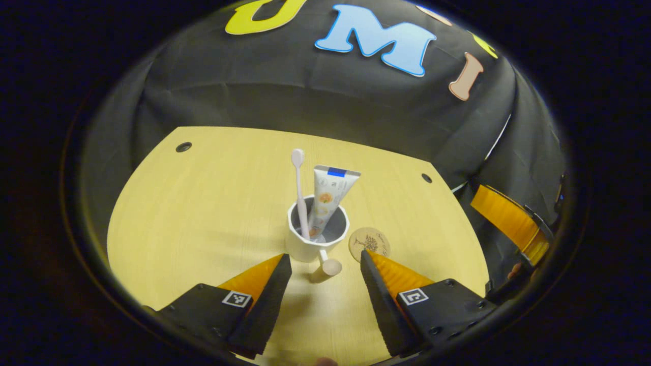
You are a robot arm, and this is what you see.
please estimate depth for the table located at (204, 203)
27.3 centimeters
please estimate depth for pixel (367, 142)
61.3 centimeters
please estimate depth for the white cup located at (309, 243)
18.6 centimeters
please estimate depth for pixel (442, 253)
34.4 centimeters
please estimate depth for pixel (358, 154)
57.9 centimeters
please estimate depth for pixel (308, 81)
42.7 centimeters
